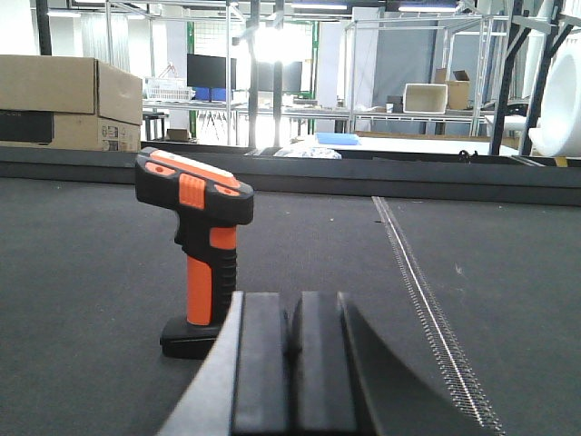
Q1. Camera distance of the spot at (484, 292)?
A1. About 56.7 centimetres.

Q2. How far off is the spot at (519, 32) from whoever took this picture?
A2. About 191.6 centimetres.

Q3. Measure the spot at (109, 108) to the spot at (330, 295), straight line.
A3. About 116.1 centimetres.

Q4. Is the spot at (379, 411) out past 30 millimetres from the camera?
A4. Yes.

